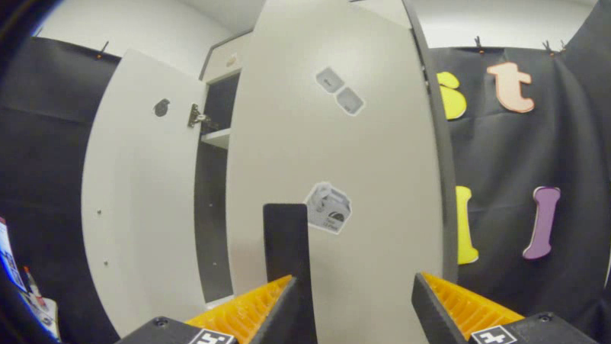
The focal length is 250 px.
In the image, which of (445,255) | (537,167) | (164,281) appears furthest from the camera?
(537,167)

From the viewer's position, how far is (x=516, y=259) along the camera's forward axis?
1.822 feet

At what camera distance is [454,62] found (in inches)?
33.33

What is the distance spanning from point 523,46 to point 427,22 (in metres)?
0.554

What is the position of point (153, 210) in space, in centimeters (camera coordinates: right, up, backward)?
(-31.1, -8.0, -42.0)

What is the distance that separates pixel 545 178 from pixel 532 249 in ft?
0.979

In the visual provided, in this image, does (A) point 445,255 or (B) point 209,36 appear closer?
(A) point 445,255

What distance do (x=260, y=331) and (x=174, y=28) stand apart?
220.3 centimetres

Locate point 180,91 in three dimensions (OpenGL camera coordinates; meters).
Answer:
(-0.296, 0.210, -0.488)

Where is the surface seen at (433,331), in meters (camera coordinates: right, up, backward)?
(0.059, -0.090, -0.084)

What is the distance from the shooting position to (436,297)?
98 mm

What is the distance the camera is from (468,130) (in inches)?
29.41

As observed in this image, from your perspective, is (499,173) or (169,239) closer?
(169,239)

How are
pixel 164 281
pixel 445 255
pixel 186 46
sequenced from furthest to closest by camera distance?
pixel 186 46, pixel 164 281, pixel 445 255

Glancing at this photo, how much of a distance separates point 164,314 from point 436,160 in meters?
0.605

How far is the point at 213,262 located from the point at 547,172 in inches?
43.80

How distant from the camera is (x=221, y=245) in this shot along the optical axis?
0.588 metres

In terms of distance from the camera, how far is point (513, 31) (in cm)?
71.7

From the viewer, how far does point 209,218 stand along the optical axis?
0.567 meters

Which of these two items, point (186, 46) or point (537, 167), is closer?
point (537, 167)

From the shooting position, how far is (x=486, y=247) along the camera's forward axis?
2.036 feet

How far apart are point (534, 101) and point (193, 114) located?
3.837 feet

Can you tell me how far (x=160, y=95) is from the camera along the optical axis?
0.436 metres
